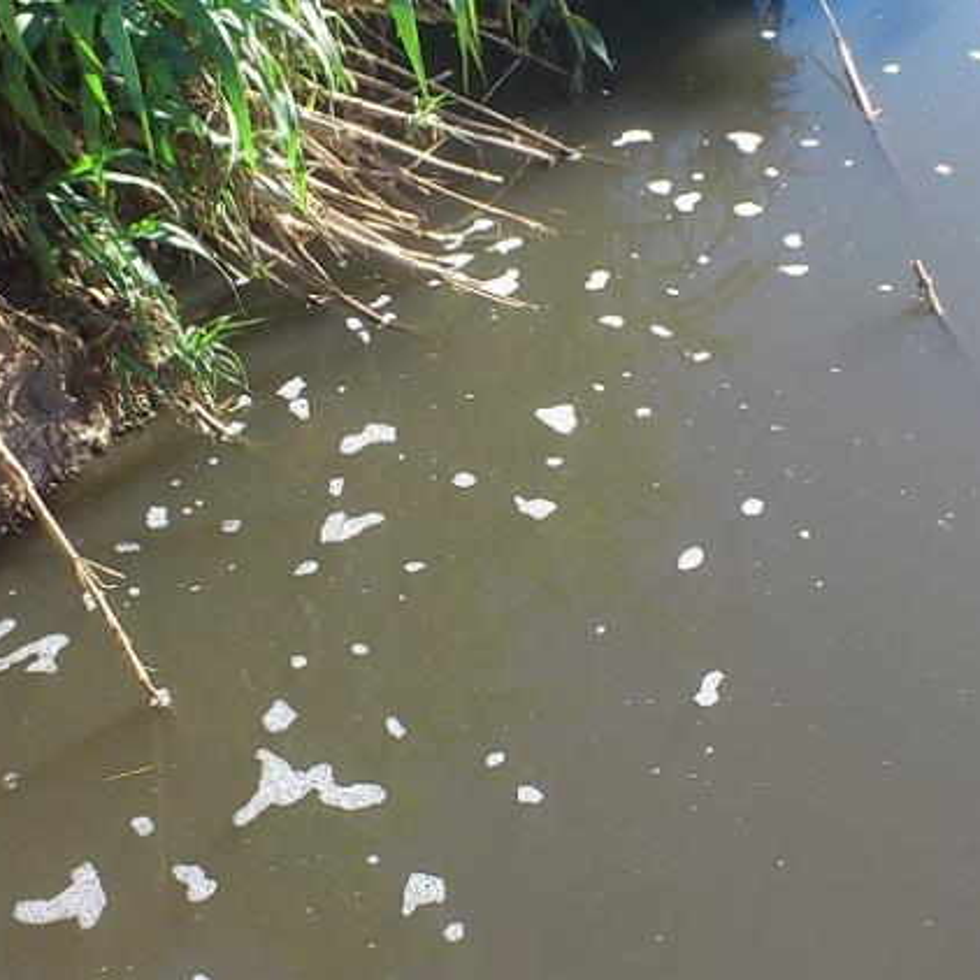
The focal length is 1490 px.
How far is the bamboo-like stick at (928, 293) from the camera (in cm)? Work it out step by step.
Edge pixels: (918, 258), (946, 328)
Actual size ≈ 17.7 cm
Apparent size = √((946 − 918)² + (328 − 258)²) = 75 px
Depth = focal length × actual size / apparent size = 1490 × 17.7 / 75 = 351.6 cm
